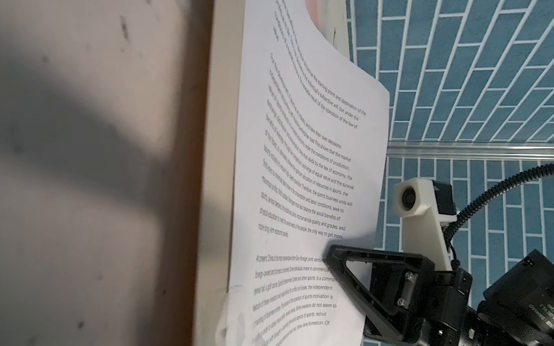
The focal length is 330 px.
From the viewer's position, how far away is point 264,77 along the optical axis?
0.433ft

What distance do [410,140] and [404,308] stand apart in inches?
30.11

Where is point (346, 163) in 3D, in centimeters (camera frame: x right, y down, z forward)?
(4.9, -0.5, 23.5)

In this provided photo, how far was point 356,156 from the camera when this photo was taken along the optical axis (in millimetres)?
246

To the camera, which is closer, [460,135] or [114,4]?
[114,4]

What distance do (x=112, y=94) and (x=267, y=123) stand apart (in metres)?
0.075

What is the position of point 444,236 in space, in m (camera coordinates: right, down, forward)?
(0.136, 0.049, 0.259)

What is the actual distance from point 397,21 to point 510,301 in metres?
0.442

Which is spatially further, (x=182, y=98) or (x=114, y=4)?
(x=182, y=98)

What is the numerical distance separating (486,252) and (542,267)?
61.6cm

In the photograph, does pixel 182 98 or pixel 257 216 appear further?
pixel 257 216

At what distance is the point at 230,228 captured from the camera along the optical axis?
4.06 inches

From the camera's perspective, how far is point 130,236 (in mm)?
75

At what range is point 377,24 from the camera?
1.838ft

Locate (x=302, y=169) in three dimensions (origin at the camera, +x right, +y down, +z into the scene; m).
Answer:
(0.015, -0.001, 0.188)

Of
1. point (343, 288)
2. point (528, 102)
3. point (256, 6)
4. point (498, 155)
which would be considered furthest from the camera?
point (498, 155)

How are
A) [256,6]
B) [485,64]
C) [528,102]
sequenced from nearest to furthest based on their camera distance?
[256,6] < [485,64] < [528,102]

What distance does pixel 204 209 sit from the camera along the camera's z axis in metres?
0.098

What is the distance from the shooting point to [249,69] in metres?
0.116

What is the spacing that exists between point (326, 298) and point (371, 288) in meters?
0.054

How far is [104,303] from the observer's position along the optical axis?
6.8 centimetres

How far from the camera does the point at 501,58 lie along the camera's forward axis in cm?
58.1

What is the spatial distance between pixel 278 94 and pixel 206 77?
5.1 cm
